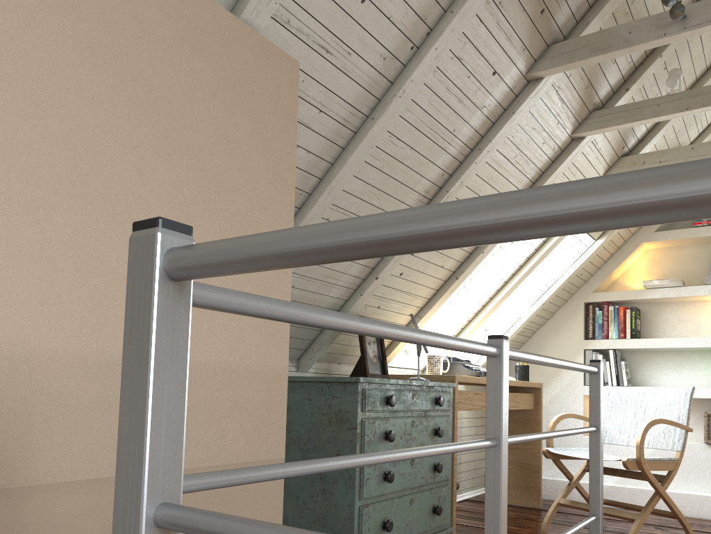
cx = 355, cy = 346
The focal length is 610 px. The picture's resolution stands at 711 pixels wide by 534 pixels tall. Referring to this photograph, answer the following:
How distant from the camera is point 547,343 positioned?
14.6ft

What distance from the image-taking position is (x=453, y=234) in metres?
0.29

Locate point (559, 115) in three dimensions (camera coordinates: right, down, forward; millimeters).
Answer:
(849, -963, 2544)

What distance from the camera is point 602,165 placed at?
3.12 m

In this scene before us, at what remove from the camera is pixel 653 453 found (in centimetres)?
399

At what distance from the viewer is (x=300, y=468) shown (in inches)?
26.0

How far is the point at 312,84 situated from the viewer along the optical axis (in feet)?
5.61

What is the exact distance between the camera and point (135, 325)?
1.36 ft

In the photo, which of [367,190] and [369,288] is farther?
[369,288]

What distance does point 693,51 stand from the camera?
9.18 ft

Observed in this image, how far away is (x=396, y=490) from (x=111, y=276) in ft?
5.13

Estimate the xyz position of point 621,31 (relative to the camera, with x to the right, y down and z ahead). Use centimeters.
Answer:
(89, -105, 204)

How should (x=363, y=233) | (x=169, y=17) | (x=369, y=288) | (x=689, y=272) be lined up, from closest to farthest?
(x=363, y=233), (x=169, y=17), (x=369, y=288), (x=689, y=272)

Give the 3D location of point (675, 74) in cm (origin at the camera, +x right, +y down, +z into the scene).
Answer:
(132, -112, 252)

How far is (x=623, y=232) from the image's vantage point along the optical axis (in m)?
4.01

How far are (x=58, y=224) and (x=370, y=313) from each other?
192 centimetres

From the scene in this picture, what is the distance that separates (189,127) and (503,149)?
5.24ft

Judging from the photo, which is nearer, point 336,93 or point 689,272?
point 336,93

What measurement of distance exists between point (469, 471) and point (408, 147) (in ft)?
9.04

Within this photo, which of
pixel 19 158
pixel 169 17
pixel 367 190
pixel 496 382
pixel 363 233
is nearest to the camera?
pixel 363 233

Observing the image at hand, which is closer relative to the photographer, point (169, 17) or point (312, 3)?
point (169, 17)

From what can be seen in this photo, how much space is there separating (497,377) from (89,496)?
757 mm

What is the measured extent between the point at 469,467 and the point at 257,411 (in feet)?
10.4
